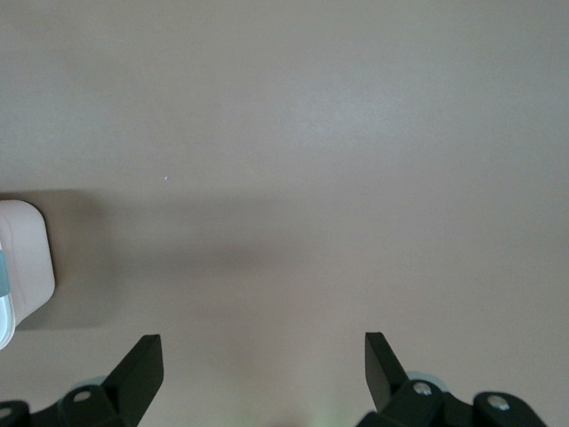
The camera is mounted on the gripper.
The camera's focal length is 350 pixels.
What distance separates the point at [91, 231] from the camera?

I'd say 60.8 cm.

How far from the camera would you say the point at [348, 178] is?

Roughly 58.0 cm from the viewpoint.

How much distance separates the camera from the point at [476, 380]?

Around 64.6 cm.

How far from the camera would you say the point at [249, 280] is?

Roughly 61.8 cm from the viewpoint.

